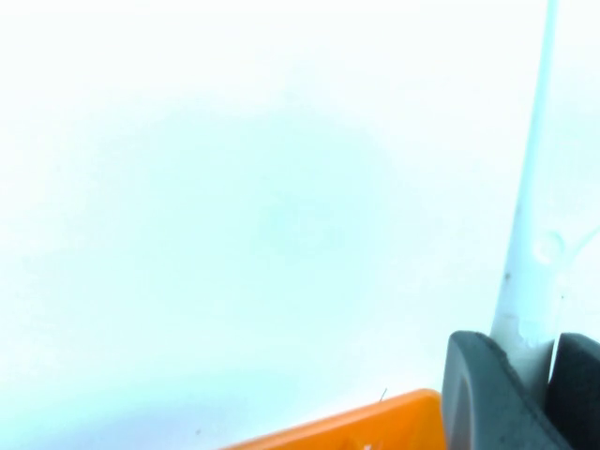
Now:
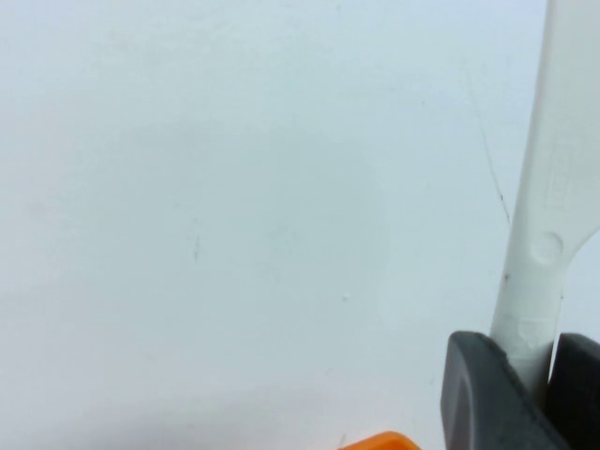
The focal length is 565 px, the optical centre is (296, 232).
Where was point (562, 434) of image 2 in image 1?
on the gripper
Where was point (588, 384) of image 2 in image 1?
on the gripper
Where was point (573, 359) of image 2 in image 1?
on the gripper
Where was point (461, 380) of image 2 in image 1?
on the gripper
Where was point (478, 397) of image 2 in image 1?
on the gripper
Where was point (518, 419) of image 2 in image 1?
on the gripper
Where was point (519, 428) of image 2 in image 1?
on the gripper
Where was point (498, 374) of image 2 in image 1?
on the gripper
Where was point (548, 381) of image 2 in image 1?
on the gripper
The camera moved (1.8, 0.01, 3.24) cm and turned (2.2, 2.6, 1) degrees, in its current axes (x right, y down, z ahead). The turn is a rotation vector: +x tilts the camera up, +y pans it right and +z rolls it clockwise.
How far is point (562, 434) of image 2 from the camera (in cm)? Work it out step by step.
Match in image 1: it moves with the camera, so can't triangulate
Depth ≈ 10.4 cm
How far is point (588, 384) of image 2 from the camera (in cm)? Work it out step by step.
Match in image 1: it moves with the camera, so can't triangulate
Depth ≈ 9.7 cm
